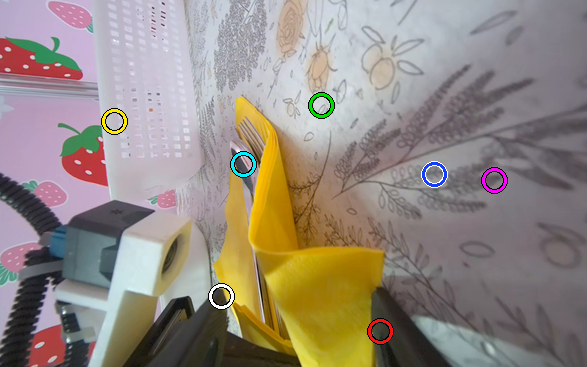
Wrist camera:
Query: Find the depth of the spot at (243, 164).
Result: 17.5 centimetres.
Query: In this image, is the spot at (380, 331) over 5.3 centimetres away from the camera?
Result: Yes.
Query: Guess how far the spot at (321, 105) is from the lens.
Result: 11.5 centimetres.
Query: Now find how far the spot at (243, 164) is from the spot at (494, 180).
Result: 14.6 centimetres.
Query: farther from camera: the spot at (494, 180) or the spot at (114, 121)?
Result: The spot at (114, 121).
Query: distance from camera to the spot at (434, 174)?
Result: 7.3 centimetres.
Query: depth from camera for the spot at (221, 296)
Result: 9.3 centimetres.
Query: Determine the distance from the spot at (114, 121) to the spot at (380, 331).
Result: 30.4 centimetres.
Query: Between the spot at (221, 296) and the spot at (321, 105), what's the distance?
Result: 9.0 centimetres.
